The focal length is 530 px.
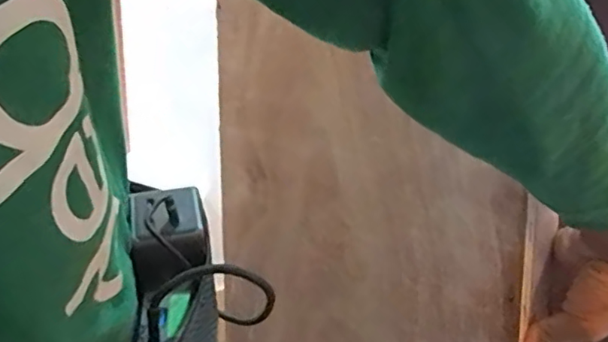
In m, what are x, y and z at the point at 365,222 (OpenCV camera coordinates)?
(0.064, 0.051, 0.534)

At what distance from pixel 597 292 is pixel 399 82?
0.854 ft

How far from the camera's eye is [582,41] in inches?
9.89

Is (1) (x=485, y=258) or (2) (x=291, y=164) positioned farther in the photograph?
(2) (x=291, y=164)

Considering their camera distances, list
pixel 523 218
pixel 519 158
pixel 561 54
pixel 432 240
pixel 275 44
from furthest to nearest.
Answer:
pixel 275 44 → pixel 432 240 → pixel 523 218 → pixel 519 158 → pixel 561 54

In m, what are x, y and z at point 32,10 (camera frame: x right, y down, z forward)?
(-0.084, -0.051, 0.176)

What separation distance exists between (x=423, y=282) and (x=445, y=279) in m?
0.026

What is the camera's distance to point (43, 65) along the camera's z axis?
185mm

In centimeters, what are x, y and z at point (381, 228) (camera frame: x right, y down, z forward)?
(7.8, 5.5, 52.1)

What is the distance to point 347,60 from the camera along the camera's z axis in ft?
1.673

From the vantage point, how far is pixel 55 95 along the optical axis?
0.193 metres

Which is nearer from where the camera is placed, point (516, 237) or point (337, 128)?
point (516, 237)

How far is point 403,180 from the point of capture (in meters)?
0.487

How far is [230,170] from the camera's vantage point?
0.686 meters

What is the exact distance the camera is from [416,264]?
1.622ft

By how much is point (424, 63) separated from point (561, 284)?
0.955 feet

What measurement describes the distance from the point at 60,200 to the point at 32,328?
0.050m

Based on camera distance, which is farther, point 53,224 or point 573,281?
point 573,281

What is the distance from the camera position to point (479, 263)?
0.441 meters

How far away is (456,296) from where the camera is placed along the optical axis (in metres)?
0.464

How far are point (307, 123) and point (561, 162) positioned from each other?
32.1 cm

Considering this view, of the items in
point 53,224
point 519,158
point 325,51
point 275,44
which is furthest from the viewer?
point 275,44

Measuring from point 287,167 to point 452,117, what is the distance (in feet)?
1.132
